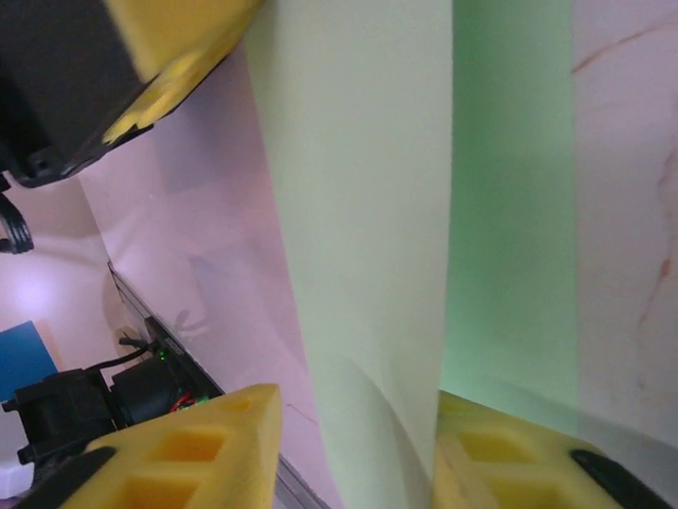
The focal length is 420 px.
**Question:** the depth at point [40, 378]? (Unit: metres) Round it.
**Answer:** 0.63 m, roughly.

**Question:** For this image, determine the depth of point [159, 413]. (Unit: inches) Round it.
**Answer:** Depth: 16 in.

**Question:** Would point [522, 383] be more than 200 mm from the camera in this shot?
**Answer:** No

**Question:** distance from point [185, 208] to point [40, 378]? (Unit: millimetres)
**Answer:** Approximately 574 mm.

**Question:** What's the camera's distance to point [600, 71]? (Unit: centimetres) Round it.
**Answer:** 6 cm from the camera.

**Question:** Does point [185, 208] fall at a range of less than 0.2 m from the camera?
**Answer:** No

